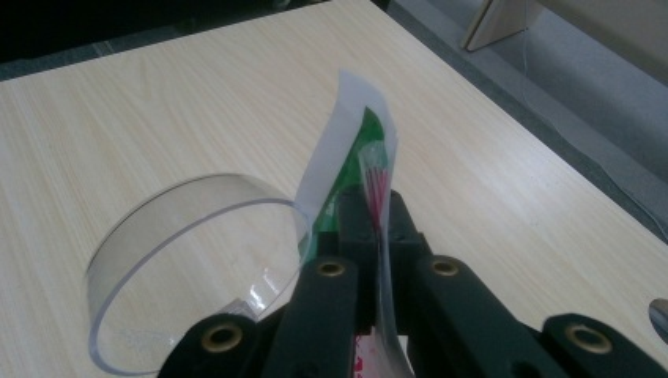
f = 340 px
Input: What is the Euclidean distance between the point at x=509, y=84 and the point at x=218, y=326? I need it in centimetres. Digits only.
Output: 161.7
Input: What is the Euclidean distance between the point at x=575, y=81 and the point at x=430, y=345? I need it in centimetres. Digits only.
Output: 186.5
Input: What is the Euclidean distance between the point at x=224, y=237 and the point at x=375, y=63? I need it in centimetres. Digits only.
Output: 29.1
